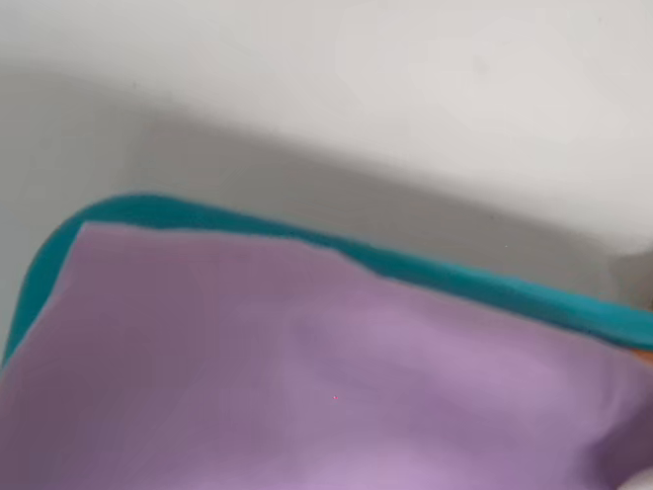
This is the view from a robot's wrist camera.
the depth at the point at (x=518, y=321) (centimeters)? about 20.6 cm
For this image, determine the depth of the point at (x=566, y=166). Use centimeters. about 40.5 cm
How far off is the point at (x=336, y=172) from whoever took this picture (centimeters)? about 34.0 cm
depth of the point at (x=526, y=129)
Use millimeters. about 399 mm
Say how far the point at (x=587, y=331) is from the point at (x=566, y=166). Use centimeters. about 18.3 cm
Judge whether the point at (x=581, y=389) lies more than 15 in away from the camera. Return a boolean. false
